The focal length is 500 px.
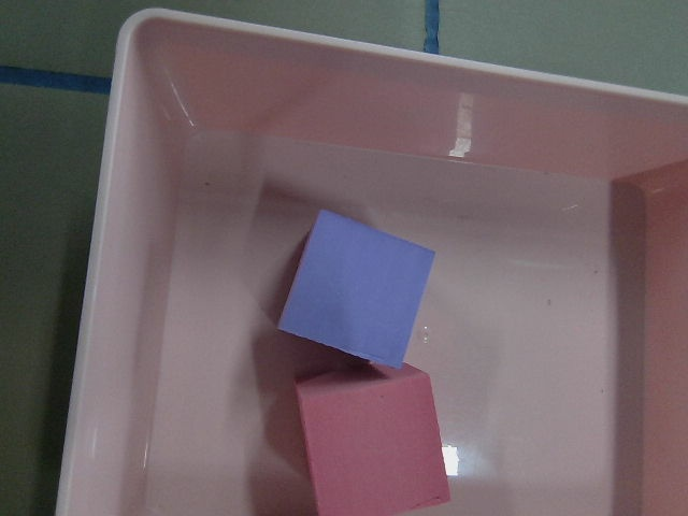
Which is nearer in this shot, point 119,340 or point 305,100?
point 119,340

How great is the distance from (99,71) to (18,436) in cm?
20.8

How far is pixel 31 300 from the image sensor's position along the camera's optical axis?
0.895ft

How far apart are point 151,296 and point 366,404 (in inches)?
4.71

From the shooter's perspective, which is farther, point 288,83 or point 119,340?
point 288,83

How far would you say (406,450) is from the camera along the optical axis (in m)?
0.237

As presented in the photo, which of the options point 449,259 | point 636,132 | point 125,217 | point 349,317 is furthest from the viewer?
point 449,259

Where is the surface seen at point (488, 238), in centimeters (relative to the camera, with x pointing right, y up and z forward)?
(9.2, 1.5, 31.8)

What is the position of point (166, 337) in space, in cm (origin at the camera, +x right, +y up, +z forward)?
(-10.0, -4.3, 28.1)

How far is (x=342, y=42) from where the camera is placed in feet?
0.680

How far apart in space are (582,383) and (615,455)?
5.1cm

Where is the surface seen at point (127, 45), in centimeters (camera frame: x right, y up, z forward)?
(-8.5, 8.4, 19.6)

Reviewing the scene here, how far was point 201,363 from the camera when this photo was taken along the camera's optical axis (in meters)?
0.283

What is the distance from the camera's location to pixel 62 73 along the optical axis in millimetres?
287

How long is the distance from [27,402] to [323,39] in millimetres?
241

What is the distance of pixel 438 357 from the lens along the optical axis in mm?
305

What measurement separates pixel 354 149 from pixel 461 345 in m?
0.138

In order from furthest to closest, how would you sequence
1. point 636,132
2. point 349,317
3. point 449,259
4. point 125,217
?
point 449,259 → point 636,132 → point 349,317 → point 125,217

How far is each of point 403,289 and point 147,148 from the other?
136 mm

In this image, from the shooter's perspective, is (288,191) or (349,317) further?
(288,191)

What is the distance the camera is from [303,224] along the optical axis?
30.0cm

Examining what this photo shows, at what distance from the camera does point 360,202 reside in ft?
1.006

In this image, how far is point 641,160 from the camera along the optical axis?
30.2 cm
